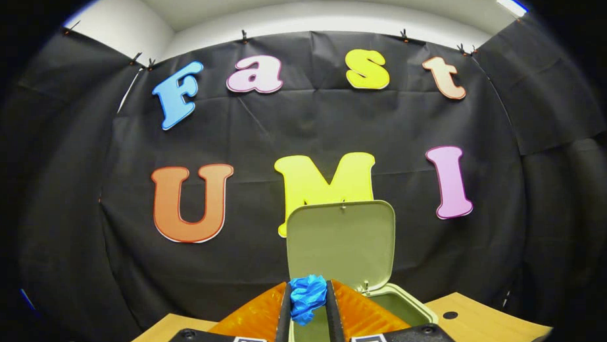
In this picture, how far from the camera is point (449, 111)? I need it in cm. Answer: 68.6
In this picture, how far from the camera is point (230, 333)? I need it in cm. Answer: 5.9
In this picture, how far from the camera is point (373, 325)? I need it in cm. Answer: 6.5
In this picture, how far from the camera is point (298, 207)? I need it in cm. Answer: 29.5
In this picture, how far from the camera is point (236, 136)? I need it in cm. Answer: 65.5
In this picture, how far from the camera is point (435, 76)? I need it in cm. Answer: 73.6
